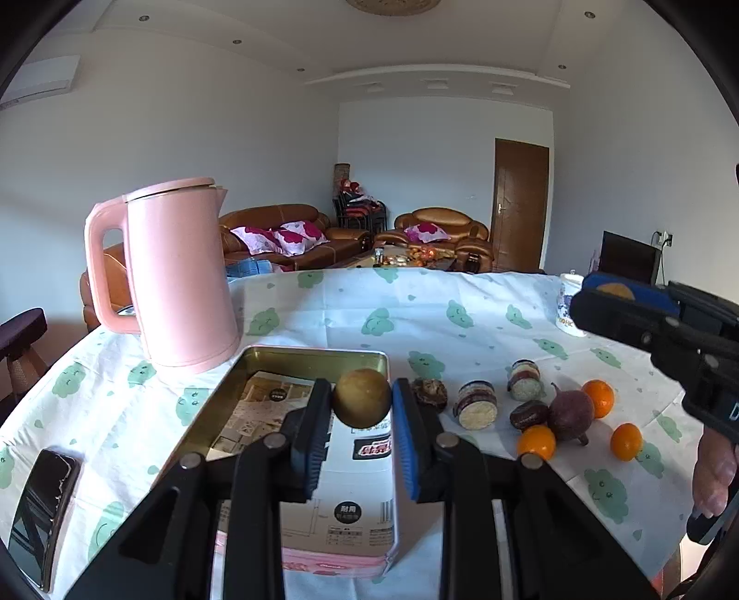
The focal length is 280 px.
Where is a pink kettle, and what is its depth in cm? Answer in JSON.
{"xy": [178, 273], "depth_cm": 26.2}
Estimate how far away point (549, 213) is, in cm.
343.7
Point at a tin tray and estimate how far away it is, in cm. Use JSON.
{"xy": [319, 358], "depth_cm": 28.3}
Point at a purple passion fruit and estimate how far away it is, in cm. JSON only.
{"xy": [572, 414], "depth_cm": 18.8}
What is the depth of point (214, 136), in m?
2.150
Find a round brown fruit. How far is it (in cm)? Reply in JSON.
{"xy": [361, 398], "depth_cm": 10.9}
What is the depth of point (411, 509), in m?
0.165
